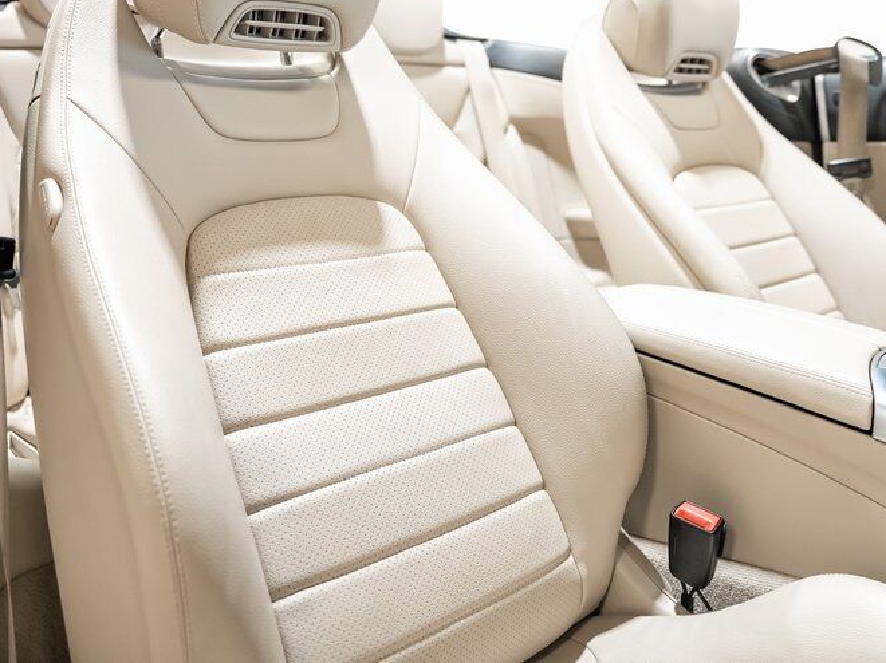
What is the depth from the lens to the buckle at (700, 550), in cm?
95.2
